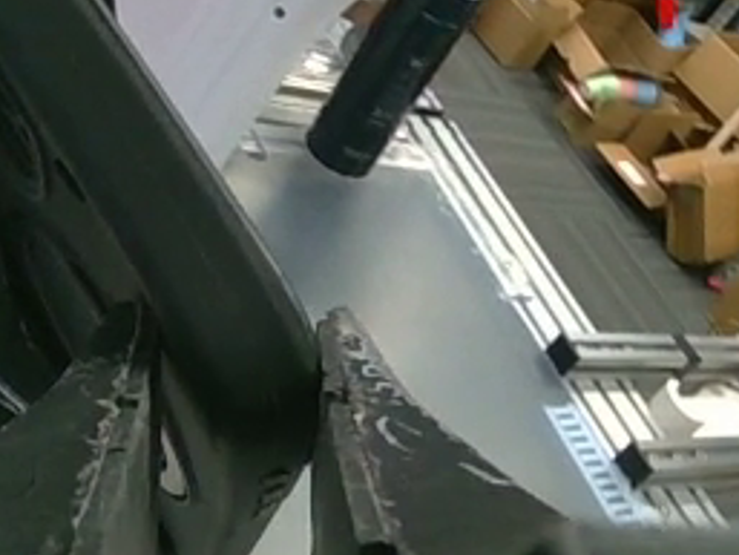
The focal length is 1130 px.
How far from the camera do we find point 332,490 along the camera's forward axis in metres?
0.101

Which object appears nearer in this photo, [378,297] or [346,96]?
[378,297]

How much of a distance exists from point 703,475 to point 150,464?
0.907 m

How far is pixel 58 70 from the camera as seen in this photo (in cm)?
12.7

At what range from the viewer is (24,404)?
8.29 inches

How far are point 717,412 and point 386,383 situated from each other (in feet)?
3.181

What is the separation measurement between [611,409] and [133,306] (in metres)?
0.877

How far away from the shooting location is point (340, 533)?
94 millimetres

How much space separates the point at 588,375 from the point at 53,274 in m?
0.851

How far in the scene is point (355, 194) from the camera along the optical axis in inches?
39.85

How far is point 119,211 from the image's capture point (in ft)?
0.406

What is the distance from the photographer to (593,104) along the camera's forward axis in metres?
3.360

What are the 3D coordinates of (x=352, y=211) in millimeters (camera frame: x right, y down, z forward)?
(-17, -59, 993)

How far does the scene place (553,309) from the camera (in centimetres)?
104.4

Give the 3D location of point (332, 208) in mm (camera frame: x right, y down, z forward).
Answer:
(-35, -61, 981)

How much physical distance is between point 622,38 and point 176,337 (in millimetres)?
3684

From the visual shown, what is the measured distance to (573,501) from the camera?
86.8 centimetres

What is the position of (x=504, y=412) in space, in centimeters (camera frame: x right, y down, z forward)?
(10.2, 10.3, 90.2)

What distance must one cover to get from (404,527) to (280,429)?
49 millimetres
